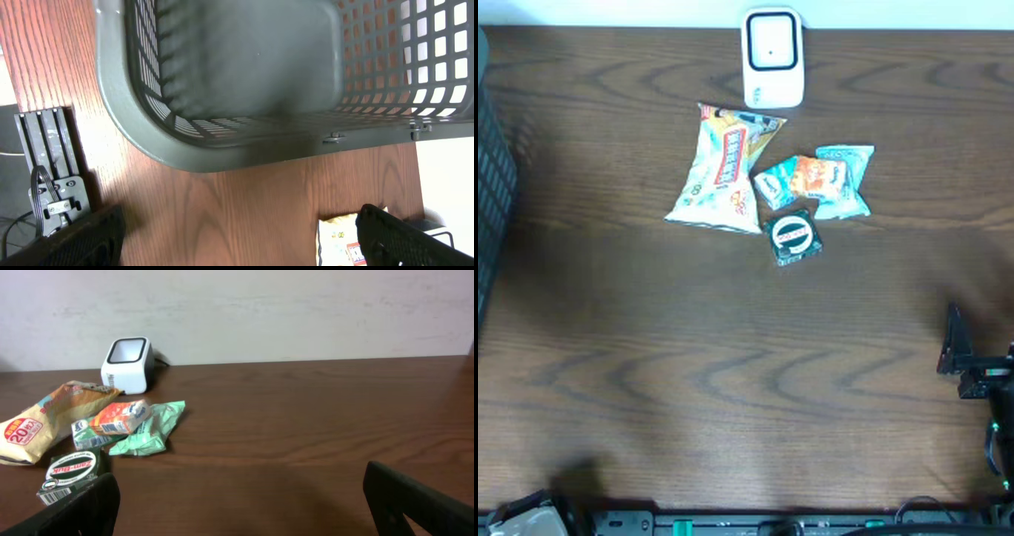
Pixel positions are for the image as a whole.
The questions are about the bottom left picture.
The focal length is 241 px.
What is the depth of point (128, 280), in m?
0.517
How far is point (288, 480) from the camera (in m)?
0.297
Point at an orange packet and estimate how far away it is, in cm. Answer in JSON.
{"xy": [118, 416], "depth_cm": 32.7}
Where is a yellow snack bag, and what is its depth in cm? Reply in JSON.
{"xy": [40, 420], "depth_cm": 32.9}
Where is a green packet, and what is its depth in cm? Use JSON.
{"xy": [151, 429], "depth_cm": 33.9}
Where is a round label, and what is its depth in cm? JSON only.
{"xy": [73, 471], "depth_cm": 29.7}
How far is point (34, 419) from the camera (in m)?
0.324
